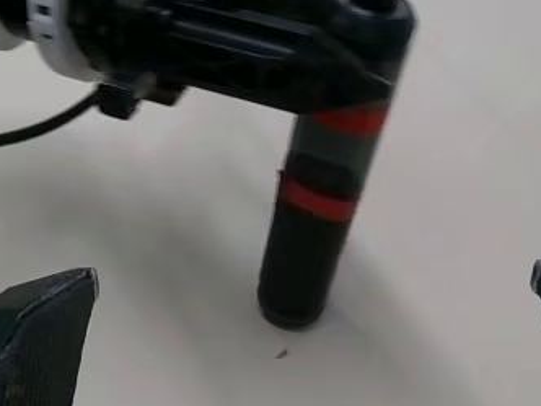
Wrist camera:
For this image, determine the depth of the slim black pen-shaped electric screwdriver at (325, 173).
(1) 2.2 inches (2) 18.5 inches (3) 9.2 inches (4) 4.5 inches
3
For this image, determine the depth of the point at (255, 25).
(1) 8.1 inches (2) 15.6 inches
1
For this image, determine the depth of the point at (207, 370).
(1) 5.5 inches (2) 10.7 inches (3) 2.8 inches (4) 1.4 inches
2
